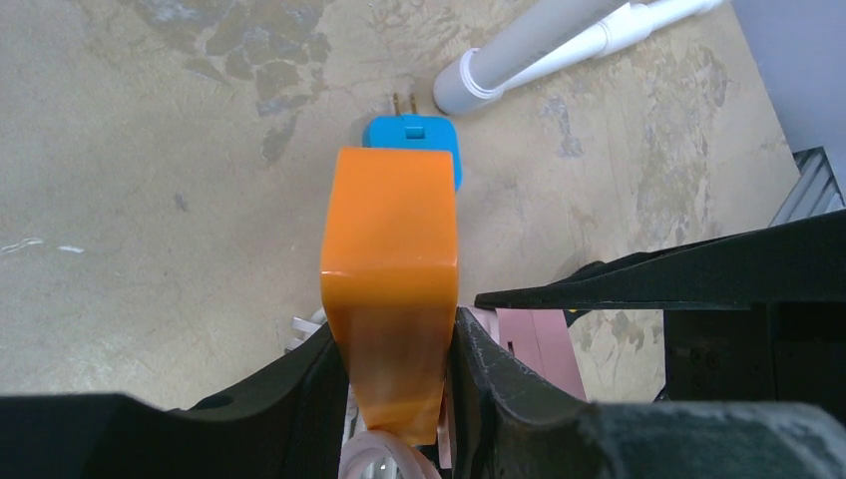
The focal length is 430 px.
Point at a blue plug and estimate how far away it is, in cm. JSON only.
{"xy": [412, 132], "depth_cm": 28.3}
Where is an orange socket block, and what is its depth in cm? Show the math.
Location: (389, 258)
Edge pixels: (322, 293), (456, 299)
Apparent size = √((456 - 322)² + (299 - 293)²) = 134 px
True size ≈ 3.0 cm
Depth = focal length · true size / apparent size = 430 · 3.0 / 134 = 9.6 cm
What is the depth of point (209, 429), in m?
0.047
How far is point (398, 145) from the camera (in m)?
0.278
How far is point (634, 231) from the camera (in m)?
0.406
